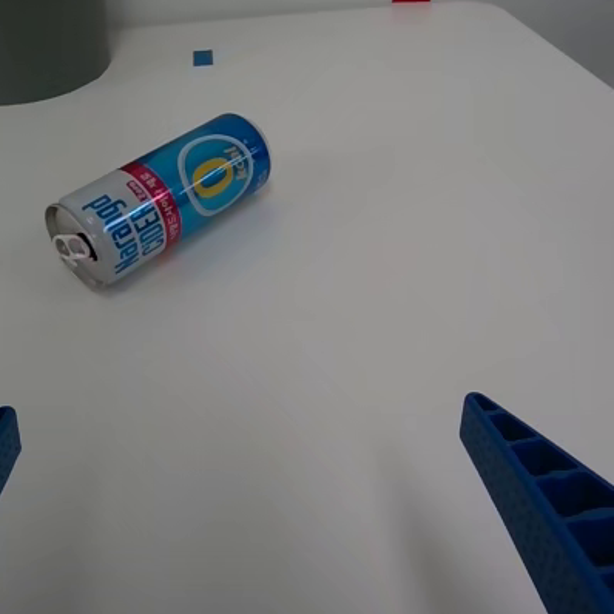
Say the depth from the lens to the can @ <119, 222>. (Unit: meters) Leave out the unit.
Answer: 0.309
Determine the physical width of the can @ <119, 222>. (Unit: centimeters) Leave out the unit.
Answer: 5.1
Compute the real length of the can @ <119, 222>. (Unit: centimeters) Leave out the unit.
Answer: 13.8
